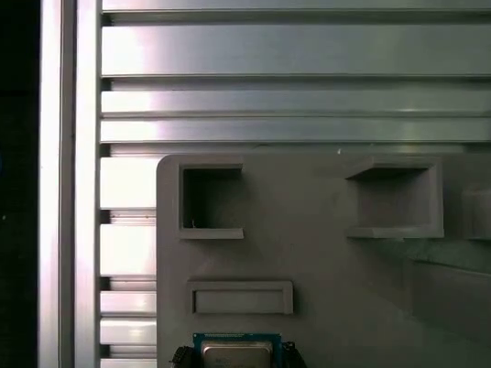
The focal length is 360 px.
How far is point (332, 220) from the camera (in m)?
0.21
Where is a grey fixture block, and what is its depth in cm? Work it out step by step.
Pixel: (485, 205)
Opposite edges: (485, 188), (485, 239)
Size in pixels = 239 - 188 = 51 px
Real size: about 2.7 cm
Depth = focal length * real size / size in pixels = 360 * 2.7 / 51 = 19.1 cm
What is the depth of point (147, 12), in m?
0.22
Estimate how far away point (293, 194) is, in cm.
20.7
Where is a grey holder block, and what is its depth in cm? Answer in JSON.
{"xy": [398, 190], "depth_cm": 19.6}
